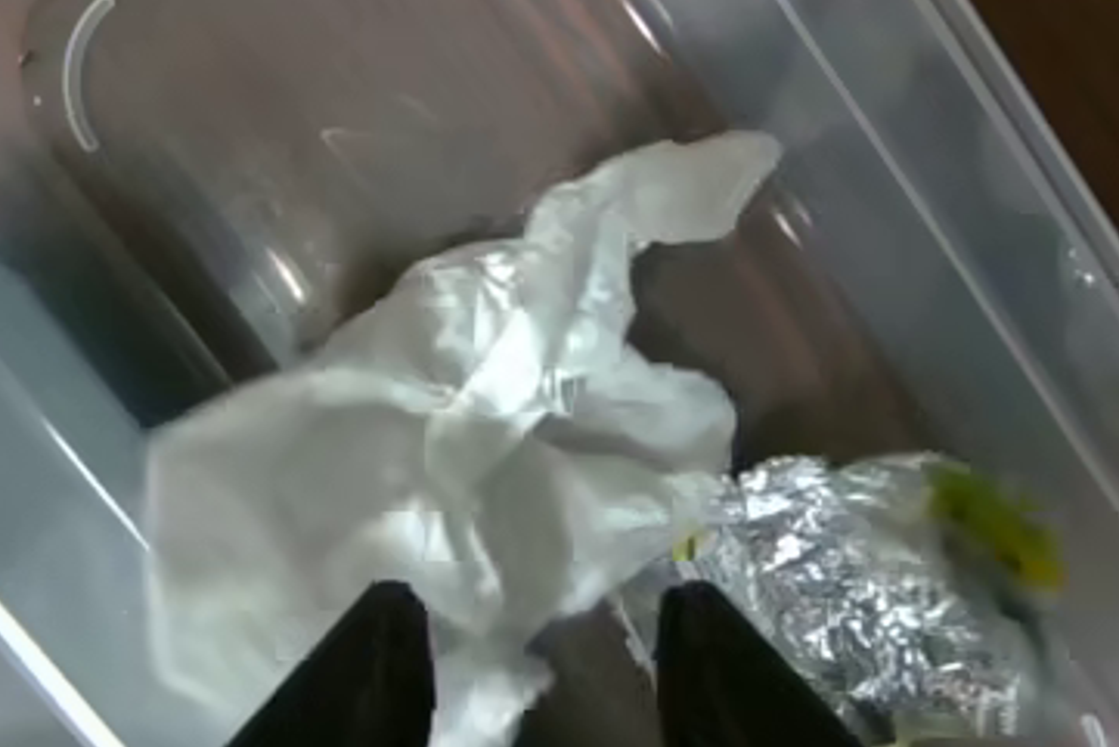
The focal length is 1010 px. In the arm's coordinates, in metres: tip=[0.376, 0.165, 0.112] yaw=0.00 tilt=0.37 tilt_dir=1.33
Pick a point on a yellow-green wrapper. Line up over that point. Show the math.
Yellow-green wrapper: at (990, 531)
Going straight down, the gripper lands at: (480, 415)
Gap right in the picture ≈ 0.096 m
Gap up in the picture ≈ -0.022 m
Picture right, in the arm's axes = (cos(yaw), sin(yaw)) = (cos(0.00), sin(0.00)) = (1.000, 0.000)
Picture up, in the arm's axes = (-sin(yaw), cos(yaw)) = (0.000, 1.000)
Move = gap right * picture right + gap up * picture up = 0.096 * (1.000, 0.000) + (-0.022) * (0.000, 1.000) = (0.096, -0.022) m
Goal = tip + move = (0.376, 0.165) + (0.096, -0.022) = (0.472, 0.143) m
Length of the move = sqrt(0.096^2 + (-0.022)^2) = 0.098 m
Already lined up (within 0.02 m)? 0.098 >= 0.02, so no
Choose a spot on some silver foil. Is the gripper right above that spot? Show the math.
Silver foil: at (866, 602)
Going straight down, the gripper lands at: (480, 415)
Gap right in the picture ≈ 0.075 m
Gap up in the picture ≈ -0.038 m
Picture right, in the arm's axes = (cos(yaw), sin(yaw)) = (cos(0.00), sin(0.00)) = (1.000, 0.000)
Picture up, in the arm's axes = (-sin(yaw), cos(yaw)) = (0.000, 1.000)
Move = gap right * picture right + gap up * picture up = 0.075 * (1.000, 0.000) + (-0.038) * (0.000, 1.000) = (0.075, -0.038) m
Goal = tip + move = (0.376, 0.165) + (0.075, -0.038) = (0.451, 0.127) m
Length of the move = sqrt(0.075^2 + (-0.038)^2) = 0.084 m
Lined up (within 0.02 m)? 0.084 >= 0.02, so no
